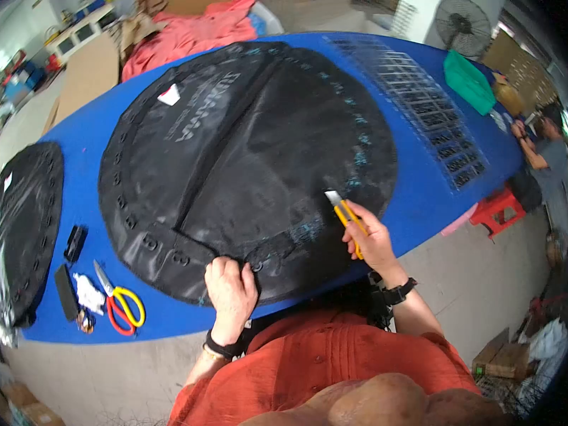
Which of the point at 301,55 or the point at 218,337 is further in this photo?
the point at 301,55

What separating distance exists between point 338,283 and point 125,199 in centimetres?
55.6

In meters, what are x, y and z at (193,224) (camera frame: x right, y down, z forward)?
(-0.198, 0.025, 0.447)

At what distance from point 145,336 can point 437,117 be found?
1.08m

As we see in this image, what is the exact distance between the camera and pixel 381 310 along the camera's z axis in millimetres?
421

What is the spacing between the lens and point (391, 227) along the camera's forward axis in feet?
1.59

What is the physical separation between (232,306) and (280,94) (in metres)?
0.57

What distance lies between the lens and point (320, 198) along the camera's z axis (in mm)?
492

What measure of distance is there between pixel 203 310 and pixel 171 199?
26.0cm

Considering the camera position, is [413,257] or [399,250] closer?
[399,250]

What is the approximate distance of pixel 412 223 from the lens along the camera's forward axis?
19.27 inches

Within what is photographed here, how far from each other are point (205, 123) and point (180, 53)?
95.9 cm

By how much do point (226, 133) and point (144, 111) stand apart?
0.33 meters

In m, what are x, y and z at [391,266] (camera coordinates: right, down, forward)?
(0.214, 0.105, 0.385)

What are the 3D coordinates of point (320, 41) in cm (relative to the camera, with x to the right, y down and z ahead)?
(18.2, -73.9, 72.1)

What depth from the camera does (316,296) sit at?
0.44 meters

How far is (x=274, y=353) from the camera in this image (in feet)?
0.87

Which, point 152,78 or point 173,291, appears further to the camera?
point 152,78

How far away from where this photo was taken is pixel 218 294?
0.37 metres

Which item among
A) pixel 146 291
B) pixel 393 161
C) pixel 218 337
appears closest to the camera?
pixel 218 337

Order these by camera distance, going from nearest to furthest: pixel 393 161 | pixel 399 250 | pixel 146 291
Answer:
pixel 146 291, pixel 399 250, pixel 393 161

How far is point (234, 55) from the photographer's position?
63.4 cm

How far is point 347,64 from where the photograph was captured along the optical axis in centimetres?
66.0
